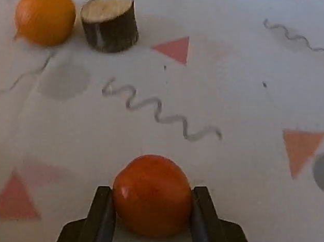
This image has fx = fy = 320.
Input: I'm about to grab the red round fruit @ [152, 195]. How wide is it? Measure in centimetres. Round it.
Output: 3 centimetres
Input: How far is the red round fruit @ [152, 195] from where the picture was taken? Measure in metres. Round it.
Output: 0.10 metres
